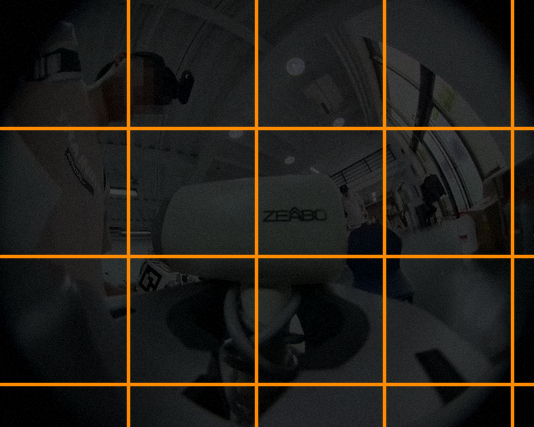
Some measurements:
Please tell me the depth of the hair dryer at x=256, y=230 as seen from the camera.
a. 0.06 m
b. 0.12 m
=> a
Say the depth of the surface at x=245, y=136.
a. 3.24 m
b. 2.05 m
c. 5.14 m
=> c
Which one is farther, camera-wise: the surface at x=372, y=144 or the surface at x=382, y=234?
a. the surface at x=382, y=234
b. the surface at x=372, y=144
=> b
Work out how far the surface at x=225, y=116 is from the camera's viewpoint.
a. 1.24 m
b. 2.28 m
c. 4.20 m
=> a
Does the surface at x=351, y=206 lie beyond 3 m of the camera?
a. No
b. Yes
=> a
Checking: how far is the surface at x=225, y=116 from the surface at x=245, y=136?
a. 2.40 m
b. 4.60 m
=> b
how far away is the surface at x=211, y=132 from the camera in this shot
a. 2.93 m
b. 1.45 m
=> b
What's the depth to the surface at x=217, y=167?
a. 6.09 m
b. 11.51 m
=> a
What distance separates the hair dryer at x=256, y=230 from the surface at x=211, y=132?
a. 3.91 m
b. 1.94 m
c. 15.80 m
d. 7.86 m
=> b
